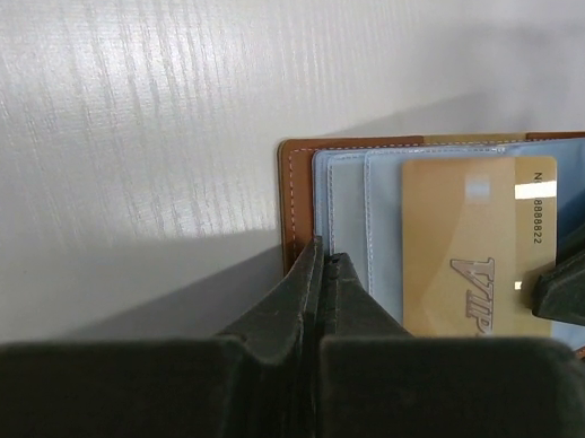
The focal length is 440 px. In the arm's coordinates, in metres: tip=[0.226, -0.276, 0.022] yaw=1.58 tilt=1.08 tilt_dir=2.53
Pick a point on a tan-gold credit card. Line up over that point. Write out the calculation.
Tan-gold credit card: at (468, 230)
Spot straight below the gripper: (311, 259)
Error right in the image ≈ 0.037 m
Error up in the image ≈ 0.011 m
Image right, in the arm's axes = (cos(yaw), sin(yaw)) = (cos(1.58), sin(1.58)) = (-0.009, 1.000)
Image up, in the arm's axes = (-sin(yaw), cos(yaw)) = (-1.000, -0.009)
Move = error right · image right + error up · image up = 0.037 · (-0.009, 1.000) + 0.011 · (-1.000, -0.009) = (-0.011, 0.037) m
Goal = tip + move = (0.226, -0.276) + (-0.011, 0.037) = (0.215, -0.239) m
Distance to move = √((-0.011)² + 0.037²) = 0.039 m
Lined up to begin with (within 0.02 m)? 0.039 ≥ 0.02, so no
